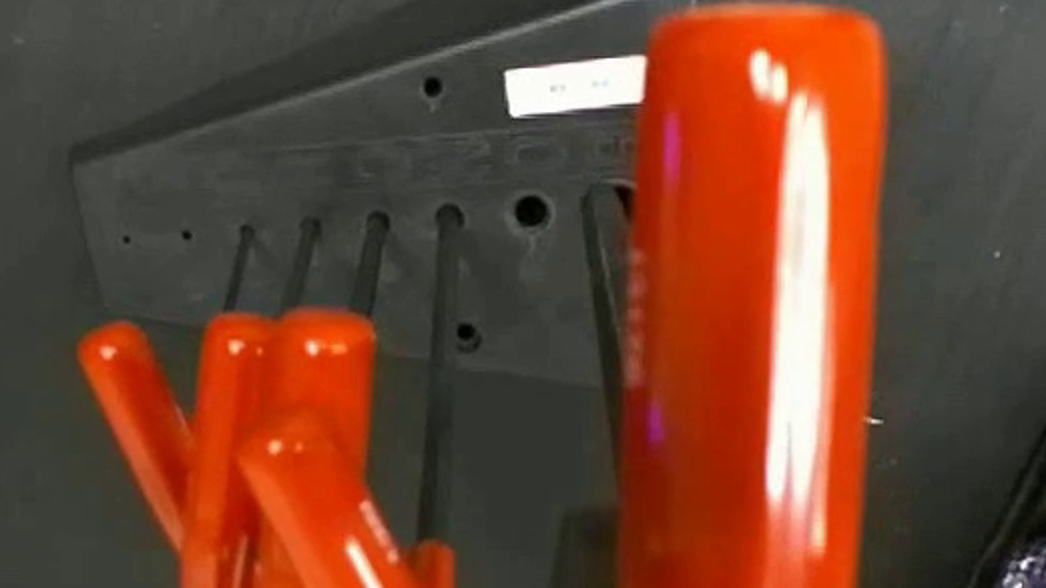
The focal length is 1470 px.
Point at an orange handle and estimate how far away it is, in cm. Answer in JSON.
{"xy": [767, 89], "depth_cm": 11.9}
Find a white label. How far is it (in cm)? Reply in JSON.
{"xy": [599, 83], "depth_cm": 40.1}
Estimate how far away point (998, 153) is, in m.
0.455
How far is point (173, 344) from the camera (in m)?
0.484
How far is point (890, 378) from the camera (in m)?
0.489
